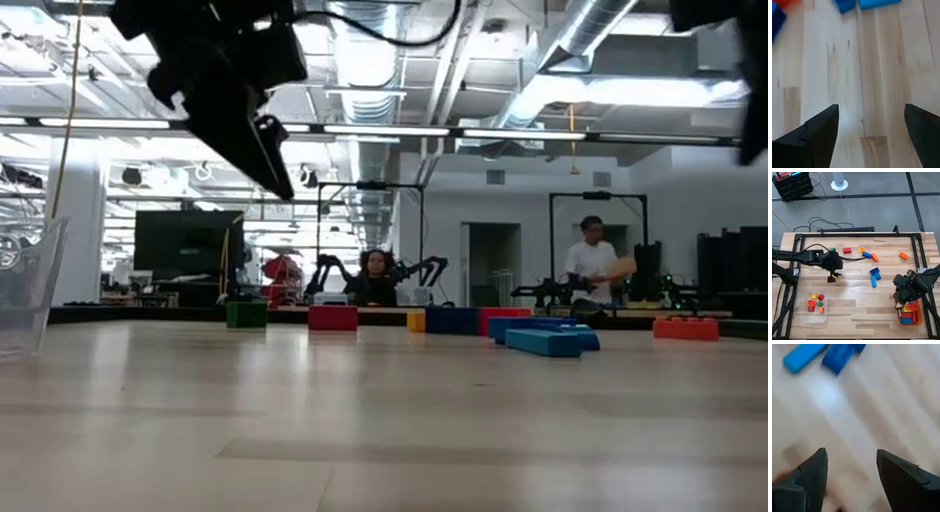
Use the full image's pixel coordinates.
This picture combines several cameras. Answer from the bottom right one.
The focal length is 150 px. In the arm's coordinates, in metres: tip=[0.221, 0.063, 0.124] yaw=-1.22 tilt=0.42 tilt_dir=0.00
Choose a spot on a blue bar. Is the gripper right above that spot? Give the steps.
Blue bar: pixel (804, 357)
Going straight down, the gripper lands at: (832, 443)
Error right in the image ≈ -0.044 m
Error up in the image ≈ 0.126 m
Image right, in the arm's axes = (cos(yaw), sin(yaw)) = (cos(-1.22), sin(-1.22)) = (0.344, -0.939)
Image up, in the arm's axes = (-sin(yaw), cos(yaw)) = (0.939, 0.344)
Move = error right × image right + error up × image up = -0.044 × (0.344, -0.939) + 0.126 × (0.939, 0.344) = (0.103, 0.085) m
Target = tip + move = (0.221, 0.063) + (0.103, 0.085) = (0.324, 0.148) m
Distance to move = √(0.103² + 0.085²) = 0.134 m
Lined up (within 0.02 m)? 0.134 ≥ 0.02, so no
